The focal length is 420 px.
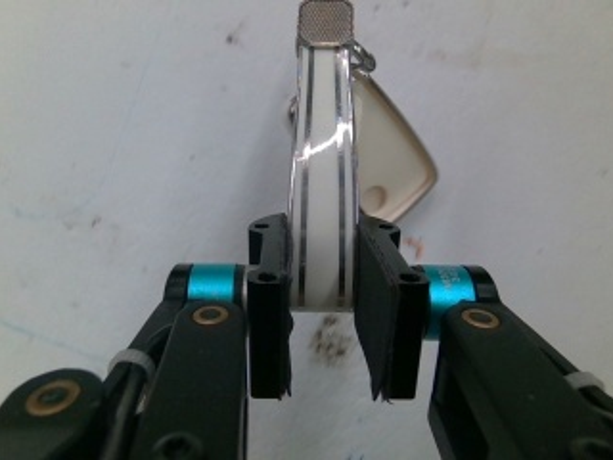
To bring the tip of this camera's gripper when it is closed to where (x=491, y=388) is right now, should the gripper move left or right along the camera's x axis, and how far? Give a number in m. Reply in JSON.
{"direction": "right", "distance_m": 0.022}

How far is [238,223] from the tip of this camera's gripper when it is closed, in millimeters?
88

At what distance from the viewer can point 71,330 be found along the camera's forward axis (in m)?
0.190

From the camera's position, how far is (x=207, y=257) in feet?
0.632

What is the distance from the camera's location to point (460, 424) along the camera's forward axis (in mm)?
69

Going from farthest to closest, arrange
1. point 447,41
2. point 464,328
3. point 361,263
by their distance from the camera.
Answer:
1. point 447,41
2. point 361,263
3. point 464,328

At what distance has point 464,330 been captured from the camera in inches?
2.70

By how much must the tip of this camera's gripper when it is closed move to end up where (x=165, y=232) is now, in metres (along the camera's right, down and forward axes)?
(-0.070, -0.006, 0.082)

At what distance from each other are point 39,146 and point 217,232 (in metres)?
0.109

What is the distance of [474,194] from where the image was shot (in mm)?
190

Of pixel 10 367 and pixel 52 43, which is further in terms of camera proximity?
pixel 52 43

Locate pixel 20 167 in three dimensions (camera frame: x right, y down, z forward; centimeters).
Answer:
(-15.0, -3.3, 20.7)

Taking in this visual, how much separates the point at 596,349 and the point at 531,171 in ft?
0.257

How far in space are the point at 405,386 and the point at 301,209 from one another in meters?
0.041

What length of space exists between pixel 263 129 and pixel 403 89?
0.069 m

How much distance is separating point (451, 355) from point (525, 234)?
137 millimetres

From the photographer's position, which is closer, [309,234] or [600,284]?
[309,234]

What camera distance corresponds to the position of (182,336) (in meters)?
0.065

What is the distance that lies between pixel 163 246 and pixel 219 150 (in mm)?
54

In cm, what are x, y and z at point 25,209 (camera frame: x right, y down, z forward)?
(-14.3, -1.0, 20.2)

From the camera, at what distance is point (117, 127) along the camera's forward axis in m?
0.207

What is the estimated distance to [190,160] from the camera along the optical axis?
20.1cm

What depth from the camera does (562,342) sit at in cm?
17.8

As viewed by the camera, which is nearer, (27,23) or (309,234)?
(309,234)

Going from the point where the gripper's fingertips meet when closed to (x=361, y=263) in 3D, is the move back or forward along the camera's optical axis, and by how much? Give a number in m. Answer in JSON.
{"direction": "back", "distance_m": 0.023}

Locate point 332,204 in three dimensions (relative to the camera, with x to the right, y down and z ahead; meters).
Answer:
(0.005, -0.006, 0.092)

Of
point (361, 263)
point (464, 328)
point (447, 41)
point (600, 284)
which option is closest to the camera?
point (464, 328)
